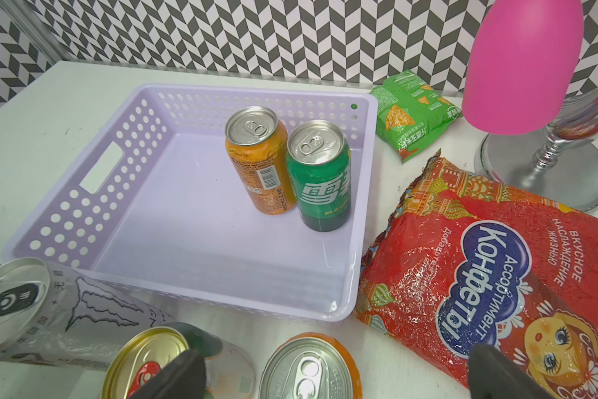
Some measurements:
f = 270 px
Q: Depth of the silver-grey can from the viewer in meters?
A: Close to 0.167m.
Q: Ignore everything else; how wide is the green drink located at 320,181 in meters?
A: That'd be about 0.061m.
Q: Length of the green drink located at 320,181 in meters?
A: Maybe 0.120m.
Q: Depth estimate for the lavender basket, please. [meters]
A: 0.299m, roughly.
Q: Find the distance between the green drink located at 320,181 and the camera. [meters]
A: Depth: 0.259m.
